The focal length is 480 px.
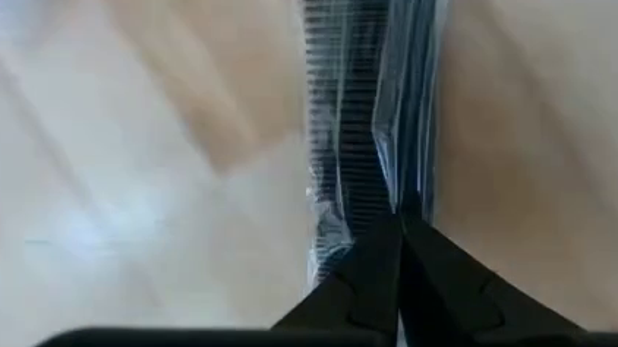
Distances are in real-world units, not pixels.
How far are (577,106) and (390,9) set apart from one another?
1.68 inches

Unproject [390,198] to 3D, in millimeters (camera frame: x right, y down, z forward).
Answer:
(19, 6, 108)

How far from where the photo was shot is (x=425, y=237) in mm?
89

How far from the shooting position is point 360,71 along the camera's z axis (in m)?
0.103

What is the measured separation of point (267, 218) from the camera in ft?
0.415

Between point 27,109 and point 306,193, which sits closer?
point 306,193

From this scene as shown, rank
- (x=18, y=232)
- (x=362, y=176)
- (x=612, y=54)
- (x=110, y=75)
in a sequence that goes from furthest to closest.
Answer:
(x=18, y=232) → (x=110, y=75) → (x=362, y=176) → (x=612, y=54)

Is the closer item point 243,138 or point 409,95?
point 409,95

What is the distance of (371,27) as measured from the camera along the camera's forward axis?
0.099m

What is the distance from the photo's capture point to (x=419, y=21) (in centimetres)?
9.6

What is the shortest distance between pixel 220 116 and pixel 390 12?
51 mm

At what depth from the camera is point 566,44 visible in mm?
87

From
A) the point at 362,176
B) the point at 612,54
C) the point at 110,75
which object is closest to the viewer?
the point at 612,54

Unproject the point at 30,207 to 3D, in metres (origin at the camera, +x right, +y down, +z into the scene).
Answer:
(-0.089, 0.011, 0.162)

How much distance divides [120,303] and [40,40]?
8.3 cm

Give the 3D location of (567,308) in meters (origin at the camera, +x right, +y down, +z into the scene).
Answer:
(0.058, 0.030, 0.102)

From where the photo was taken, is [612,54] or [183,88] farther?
[183,88]

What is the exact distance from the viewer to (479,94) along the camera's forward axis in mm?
96

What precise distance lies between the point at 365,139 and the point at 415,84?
17 mm

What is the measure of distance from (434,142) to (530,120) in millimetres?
21

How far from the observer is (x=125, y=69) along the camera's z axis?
0.428ft

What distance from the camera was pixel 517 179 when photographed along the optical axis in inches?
3.87

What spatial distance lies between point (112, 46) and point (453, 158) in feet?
0.307
